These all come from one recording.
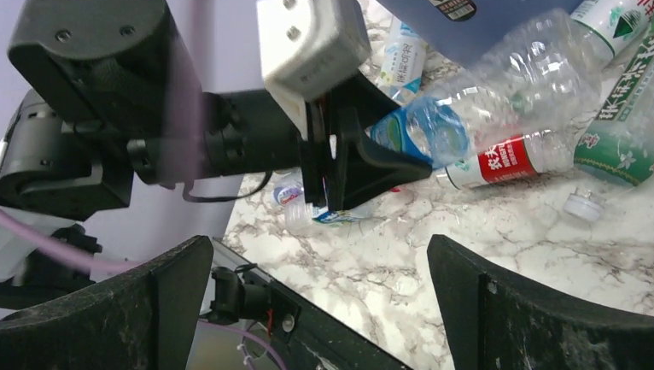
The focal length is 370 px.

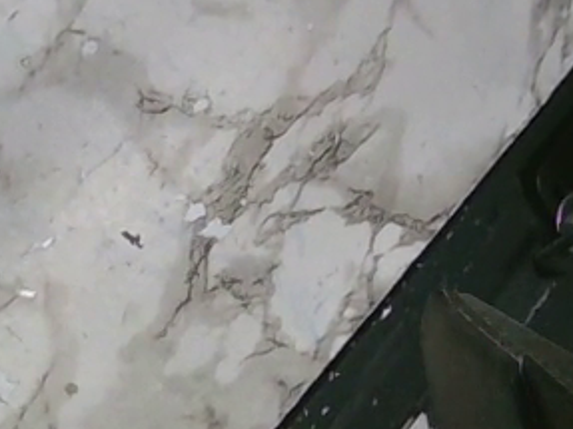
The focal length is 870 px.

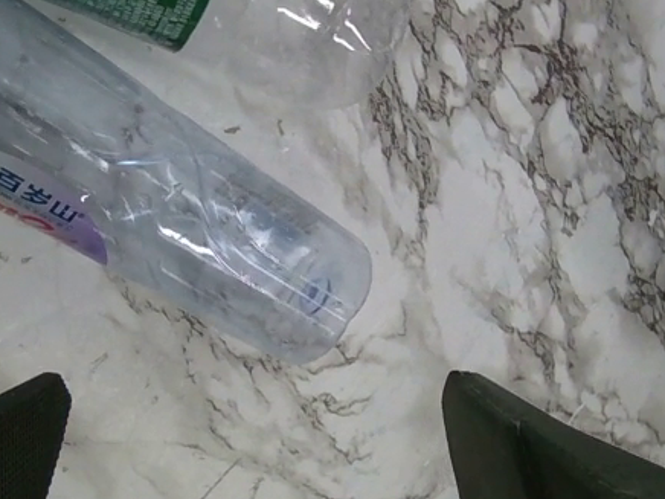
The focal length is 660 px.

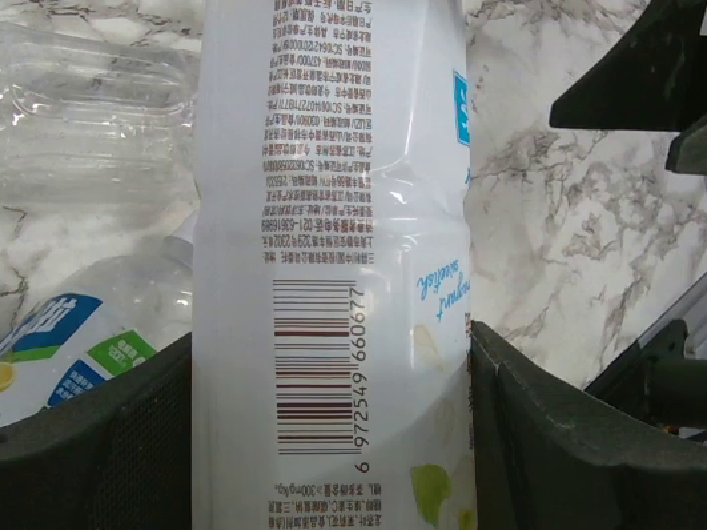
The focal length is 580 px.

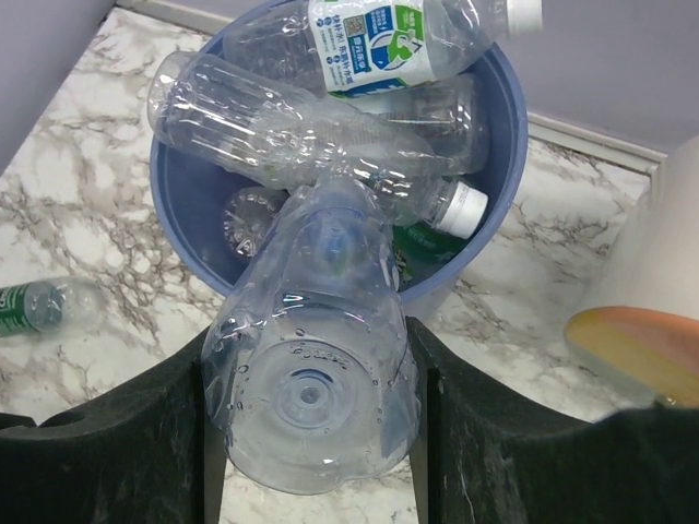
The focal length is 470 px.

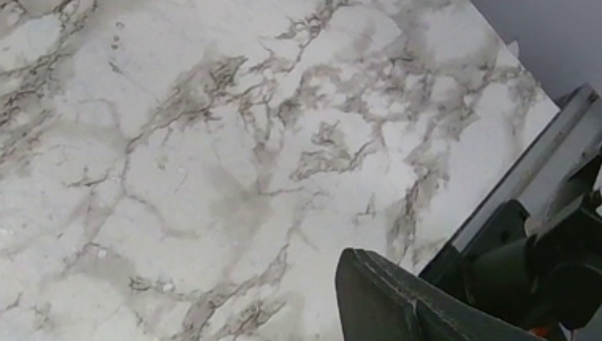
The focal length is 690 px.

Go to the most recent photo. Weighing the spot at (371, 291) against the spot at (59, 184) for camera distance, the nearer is the spot at (371, 291).
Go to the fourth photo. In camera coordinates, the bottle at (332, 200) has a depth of 10.4 cm.
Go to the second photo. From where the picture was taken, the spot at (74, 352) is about 27.9 cm away.
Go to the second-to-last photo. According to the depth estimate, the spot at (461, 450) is 6.7 cm from the camera.
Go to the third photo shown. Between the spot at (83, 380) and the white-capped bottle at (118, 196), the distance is 9.5 cm.
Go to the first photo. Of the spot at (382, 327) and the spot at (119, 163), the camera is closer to the spot at (119, 163).
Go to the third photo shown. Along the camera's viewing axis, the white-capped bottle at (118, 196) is 19.4 cm out.
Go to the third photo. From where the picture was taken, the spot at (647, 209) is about 36.6 cm away.
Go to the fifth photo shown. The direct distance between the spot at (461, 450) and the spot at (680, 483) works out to 3.8 cm.
